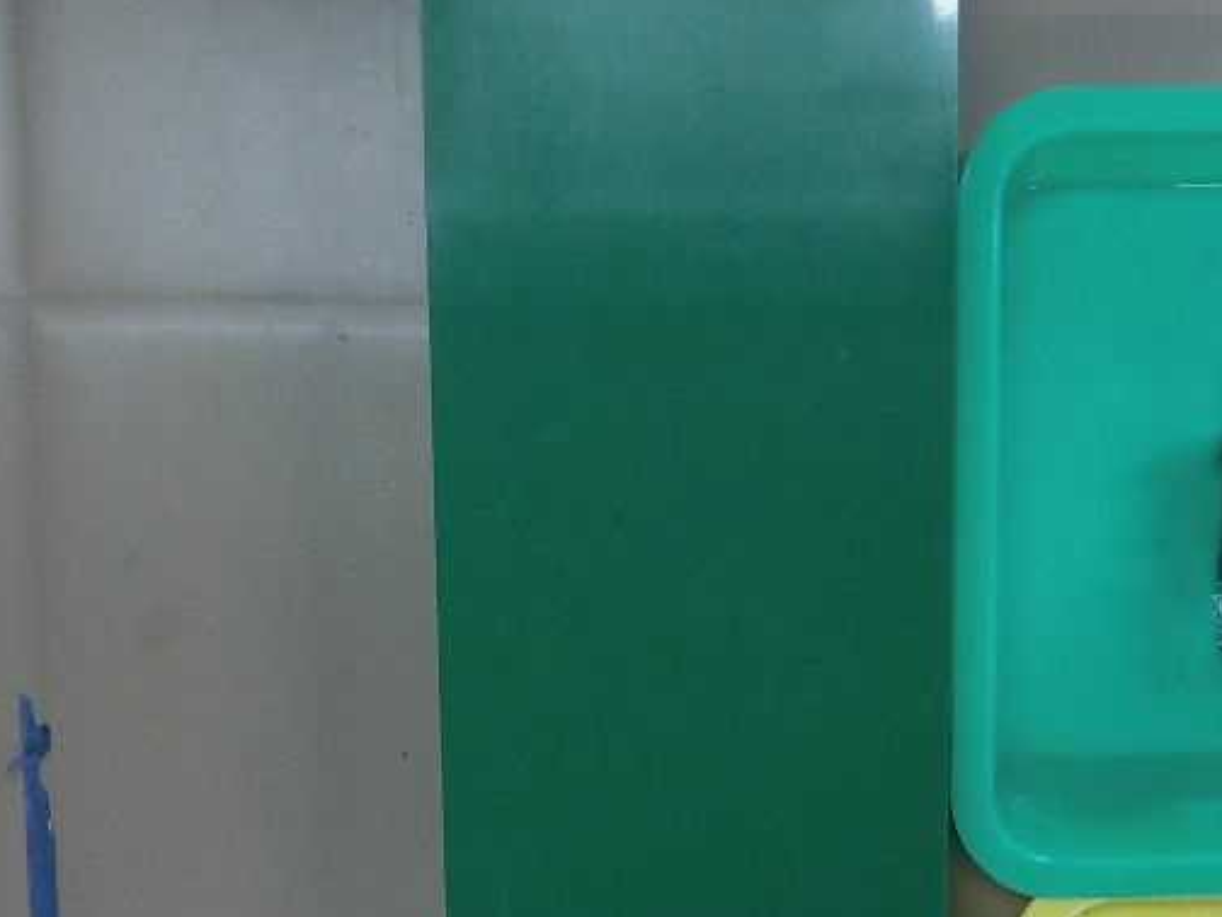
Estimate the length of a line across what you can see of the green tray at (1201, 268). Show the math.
Actual size ~ 26.1 cm
Edges: (1207, 90), (1207, 891)
Apparent size = 891 - 90 = 801 px
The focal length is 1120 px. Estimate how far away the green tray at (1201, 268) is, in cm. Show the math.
Depth = focal length * actual size / apparent size = 1120 * 26.1 / 801 = 36.5 cm
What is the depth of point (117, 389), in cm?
38.6
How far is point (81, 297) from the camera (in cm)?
38.3
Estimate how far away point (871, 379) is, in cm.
31.8
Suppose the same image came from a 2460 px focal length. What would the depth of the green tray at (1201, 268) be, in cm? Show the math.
Depth = focal length * actual size / apparent size = 2460 * 26.1 / 801 = 80.2 cm
